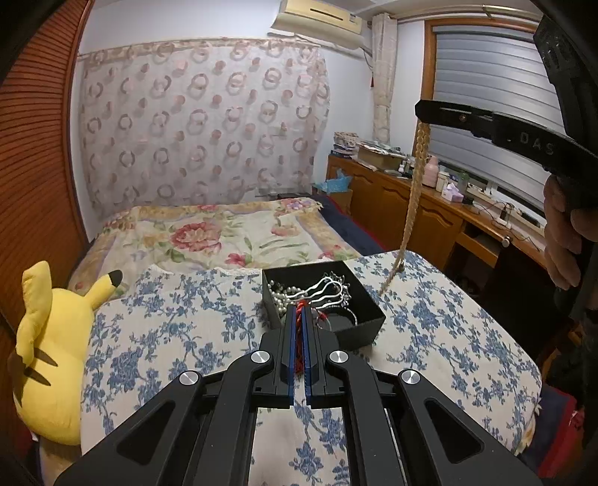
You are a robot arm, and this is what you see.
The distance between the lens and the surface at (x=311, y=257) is 97.1cm.
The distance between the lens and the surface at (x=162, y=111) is 136.2cm.
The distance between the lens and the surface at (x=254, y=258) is 93.3cm.
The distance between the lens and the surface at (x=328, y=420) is 19.8cm.
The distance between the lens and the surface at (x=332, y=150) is 221.9cm.
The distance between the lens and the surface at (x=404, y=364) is 26.4cm.
